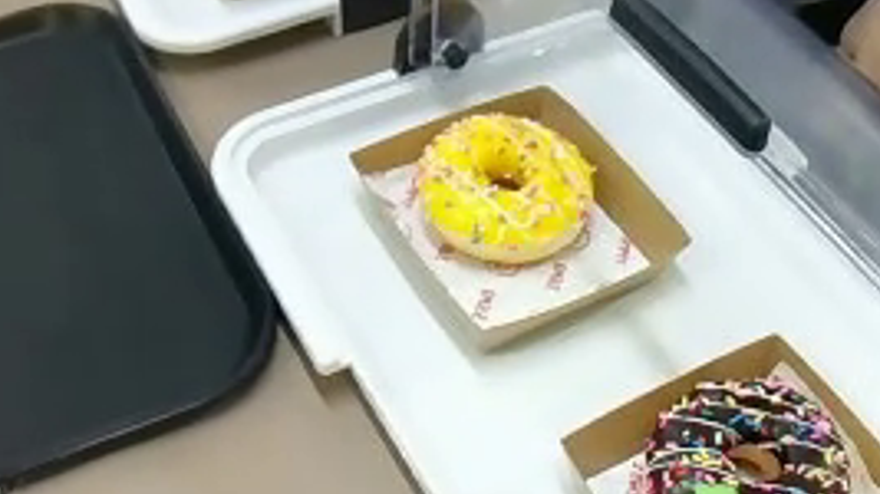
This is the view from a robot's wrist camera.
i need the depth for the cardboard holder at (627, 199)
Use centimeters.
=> 63.3 cm
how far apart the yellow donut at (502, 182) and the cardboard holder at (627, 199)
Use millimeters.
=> 68 mm
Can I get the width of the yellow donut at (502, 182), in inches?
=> 3.5 in
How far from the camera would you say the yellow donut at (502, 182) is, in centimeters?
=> 63.9 cm
